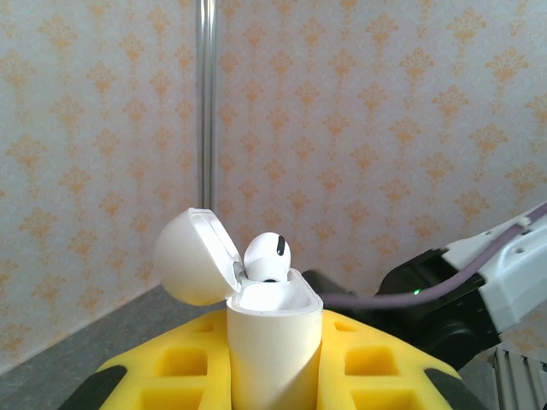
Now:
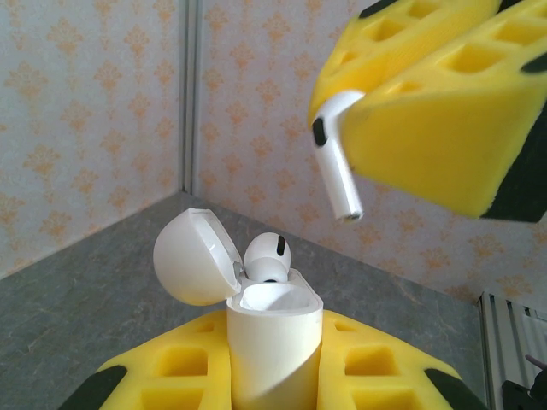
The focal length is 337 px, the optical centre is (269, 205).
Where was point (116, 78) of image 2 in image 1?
[145, 169]
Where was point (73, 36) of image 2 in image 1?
[112, 141]
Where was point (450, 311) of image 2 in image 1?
[463, 368]
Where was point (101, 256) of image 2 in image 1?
[129, 326]
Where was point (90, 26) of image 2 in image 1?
[125, 131]
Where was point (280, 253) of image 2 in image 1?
on the gripper
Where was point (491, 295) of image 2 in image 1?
[506, 352]
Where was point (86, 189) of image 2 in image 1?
[117, 265]
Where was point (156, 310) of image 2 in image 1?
hidden
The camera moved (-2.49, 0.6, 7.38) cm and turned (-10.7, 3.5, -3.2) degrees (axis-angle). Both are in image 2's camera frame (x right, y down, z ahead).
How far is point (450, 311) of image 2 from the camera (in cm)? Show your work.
In image 1: (463, 368)
Lens distortion: small
With the camera's turn undone = (463, 368) rotated by (10.7, -3.5, 3.2) degrees = (418, 301)
Parallax in x = 418 − 450 = -32 px
Pixels from centre = 418 − 269 = 149 px
Depth = (focal length × move right − pixels from centre × move ahead) / parallax = (337 × (-2.49) − 149 × 7.38) / (-32) = (-839.13 − 1099.62) / (-32) = -1938.75 / (-32) = 60.6 cm
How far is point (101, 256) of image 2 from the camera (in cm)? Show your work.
In image 1: (129, 326)
Lens distortion: small
With the camera's turn undone = (129, 326) rotated by (10.7, -3.5, 3.2) degrees = (107, 253)
Parallax in x = 107 − 101 = 6 px, too small to triangulate
Depth ≈ 60.1 cm
